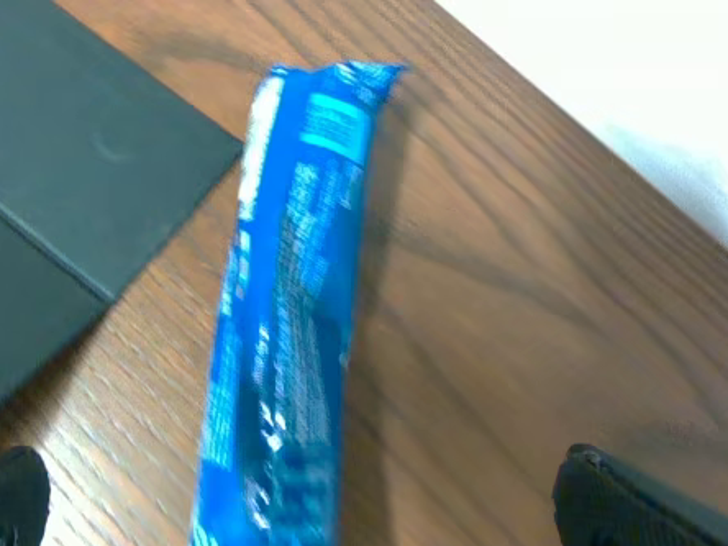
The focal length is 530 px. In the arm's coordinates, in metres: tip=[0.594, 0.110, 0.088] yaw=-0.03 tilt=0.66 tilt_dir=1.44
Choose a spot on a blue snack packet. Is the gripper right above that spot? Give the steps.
Blue snack packet: pixel (263, 540)
Where the gripper would land: (277, 461)
Error right in the image: about -0.004 m
Error up in the image: about -0.022 m
Image right, in the arm's axes = (cos(yaw), sin(yaw)) = (cos(-0.03), sin(-0.03)) = (1.000, -0.030)
Image up, in the arm's axes = (-sin(yaw), cos(yaw)) = (0.030, 1.000)
Move = error right * image right + error up * image up = -0.004 * (1.000, -0.030) + (-0.022) * (0.030, 1.000) = (-0.005, -0.022) m
New position = tip + move = (0.594, 0.110) + (-0.005, -0.022) = (0.589, 0.088) m
Distance to move = sqrt((-0.005)^2 + (-0.022)^2) = 0.023 m
Lined up (within 0.02 m)? 0.023 >= 0.02, so no
